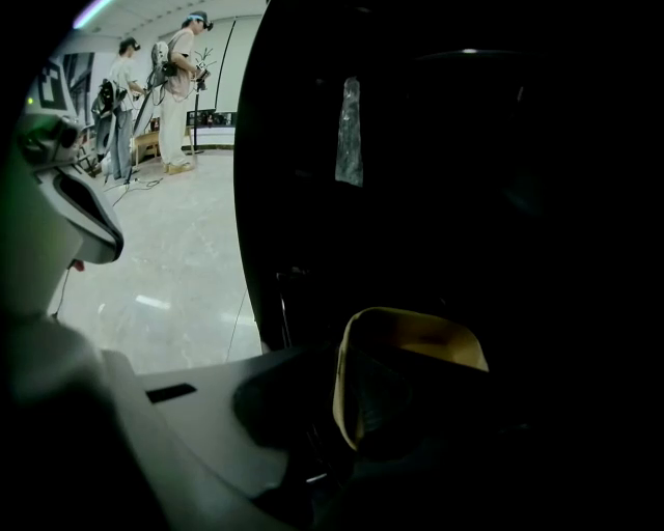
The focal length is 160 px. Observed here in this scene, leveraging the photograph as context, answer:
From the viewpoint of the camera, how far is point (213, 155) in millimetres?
1577

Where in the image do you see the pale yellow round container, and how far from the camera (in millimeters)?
[415, 333], 151 millimeters

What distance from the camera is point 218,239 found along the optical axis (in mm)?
554

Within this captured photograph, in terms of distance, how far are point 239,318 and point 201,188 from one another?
107.1 centimetres

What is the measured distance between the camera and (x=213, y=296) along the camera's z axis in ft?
1.286

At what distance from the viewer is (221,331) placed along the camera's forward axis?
335 mm

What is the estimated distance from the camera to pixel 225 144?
1.818 meters

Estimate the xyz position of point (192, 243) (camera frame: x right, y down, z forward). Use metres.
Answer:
(-0.584, -0.084, 0.497)

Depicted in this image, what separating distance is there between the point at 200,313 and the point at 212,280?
4.69 inches

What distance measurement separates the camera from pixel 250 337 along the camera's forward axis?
350 mm

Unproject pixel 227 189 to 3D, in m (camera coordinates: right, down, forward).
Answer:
(-0.753, -0.517, 0.892)

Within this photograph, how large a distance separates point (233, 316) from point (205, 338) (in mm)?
95

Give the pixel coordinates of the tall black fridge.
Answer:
(415, 155)

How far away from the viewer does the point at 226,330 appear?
0.341 m

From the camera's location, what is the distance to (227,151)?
1.799 m
